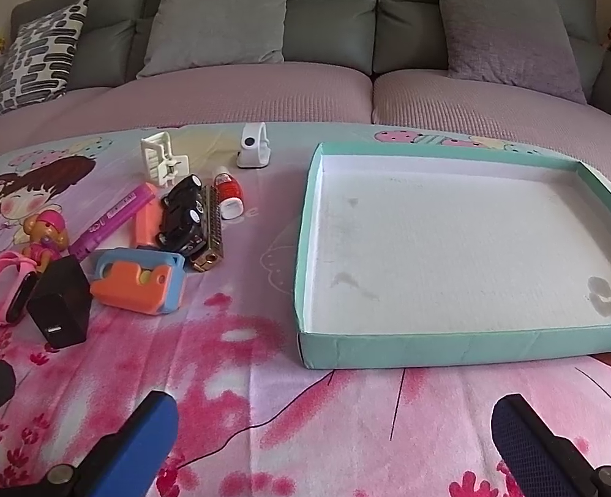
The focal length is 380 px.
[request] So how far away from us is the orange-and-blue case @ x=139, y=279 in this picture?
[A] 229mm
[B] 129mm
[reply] A
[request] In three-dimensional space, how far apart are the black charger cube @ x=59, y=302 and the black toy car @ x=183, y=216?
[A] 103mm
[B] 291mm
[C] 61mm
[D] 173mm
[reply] A
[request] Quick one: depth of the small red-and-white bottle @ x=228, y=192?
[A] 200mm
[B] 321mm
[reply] B
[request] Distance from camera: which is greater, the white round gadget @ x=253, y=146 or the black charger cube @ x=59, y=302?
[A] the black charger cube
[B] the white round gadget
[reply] B
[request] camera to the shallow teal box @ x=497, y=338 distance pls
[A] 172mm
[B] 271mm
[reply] A
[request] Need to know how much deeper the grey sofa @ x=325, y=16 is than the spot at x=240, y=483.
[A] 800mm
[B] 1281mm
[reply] A
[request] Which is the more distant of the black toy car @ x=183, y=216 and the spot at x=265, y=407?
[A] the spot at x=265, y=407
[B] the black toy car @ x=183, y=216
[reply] B
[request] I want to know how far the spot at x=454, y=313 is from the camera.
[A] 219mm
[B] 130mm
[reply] A
